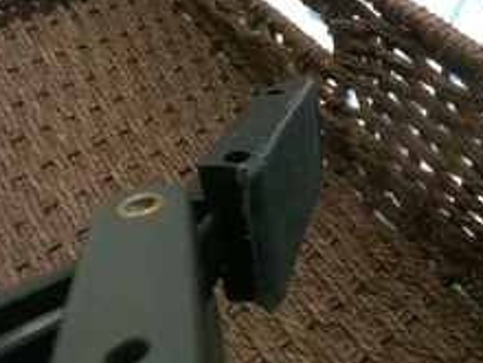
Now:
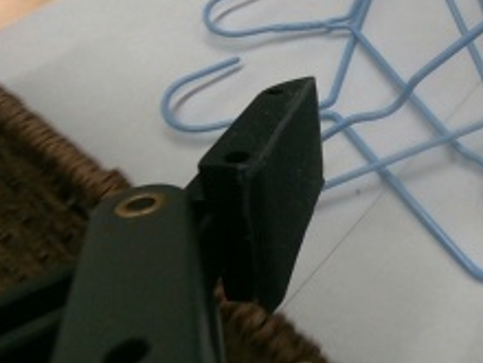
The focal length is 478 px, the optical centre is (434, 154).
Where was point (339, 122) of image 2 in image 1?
hidden
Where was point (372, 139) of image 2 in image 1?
hidden
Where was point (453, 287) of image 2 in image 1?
out of view
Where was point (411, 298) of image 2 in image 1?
out of view
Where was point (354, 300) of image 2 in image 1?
hidden
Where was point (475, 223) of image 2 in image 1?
out of view
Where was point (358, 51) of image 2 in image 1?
out of view
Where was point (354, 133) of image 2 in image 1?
hidden
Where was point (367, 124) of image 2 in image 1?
hidden
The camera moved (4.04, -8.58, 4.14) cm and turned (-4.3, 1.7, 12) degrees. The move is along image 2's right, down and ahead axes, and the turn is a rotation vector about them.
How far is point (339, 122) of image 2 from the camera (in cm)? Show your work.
Same point in image 1: hidden, so can't triangulate
Depth ≈ 28.7 cm
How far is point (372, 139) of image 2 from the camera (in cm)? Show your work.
Same point in image 1: hidden, so can't triangulate
Depth ≈ 28.1 cm
